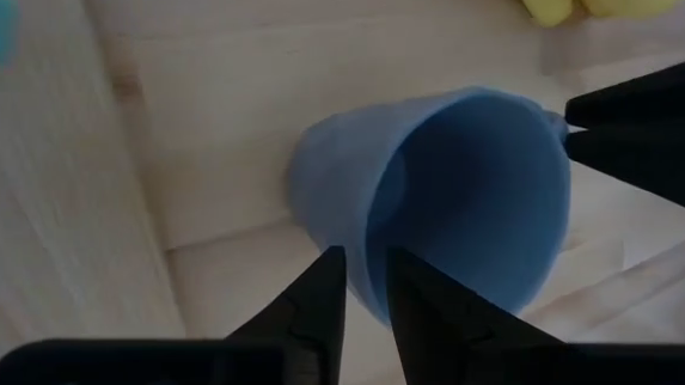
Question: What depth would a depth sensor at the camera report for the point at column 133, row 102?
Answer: 16.5 centimetres

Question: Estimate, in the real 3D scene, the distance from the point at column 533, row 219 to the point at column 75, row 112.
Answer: 16.7 centimetres

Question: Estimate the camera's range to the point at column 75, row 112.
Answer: 12.2 centimetres

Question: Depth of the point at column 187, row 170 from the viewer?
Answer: 18.1 centimetres

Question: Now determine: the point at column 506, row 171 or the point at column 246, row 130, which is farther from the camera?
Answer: The point at column 246, row 130

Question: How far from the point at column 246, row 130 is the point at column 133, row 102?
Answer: 5.1 centimetres

